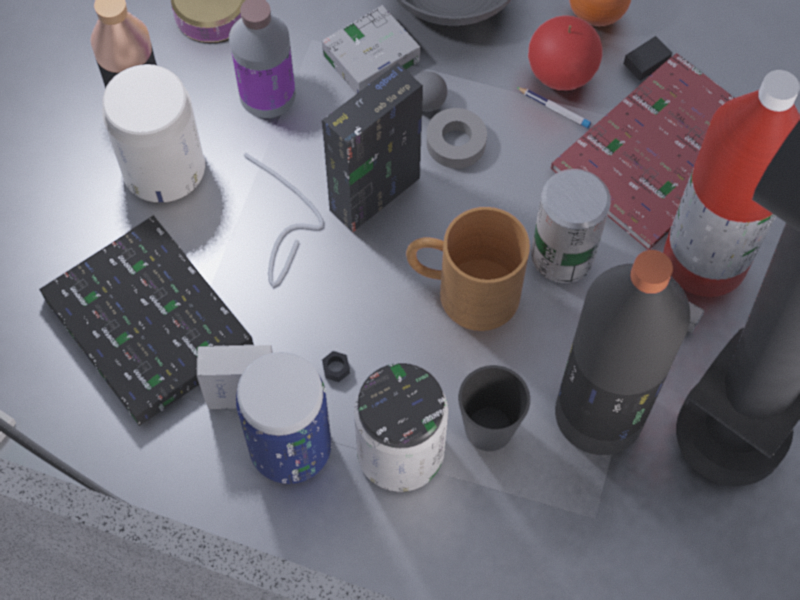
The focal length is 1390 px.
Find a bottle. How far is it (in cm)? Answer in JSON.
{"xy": [725, 187], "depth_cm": 123.8}
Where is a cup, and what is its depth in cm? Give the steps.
Location: (493, 406)
Edges: (468, 438), (512, 371)
Span in the image = √((512 - 468)² + (438 - 371)²) = 80 px
Actual span ≈ 7.6 cm
Depth = focal length × actual span / span in the image = 1390 × 7.6 / 80 = 132.1 cm
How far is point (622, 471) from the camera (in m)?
1.335
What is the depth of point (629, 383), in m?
1.179
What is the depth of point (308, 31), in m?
1.559
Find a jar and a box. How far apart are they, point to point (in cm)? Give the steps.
Jar: pixel (284, 417), depth ≈ 120.4 cm
Box: pixel (370, 48), depth ≈ 151.4 cm
Offset in the image plane ≈ 38.1 cm
Depth offset = 151.4 - 120.4 = 31.0 cm
Straight-line distance = √(offset in the image plane² + depth offset²) = √(38.1² + 31.0²) = 49.1 cm
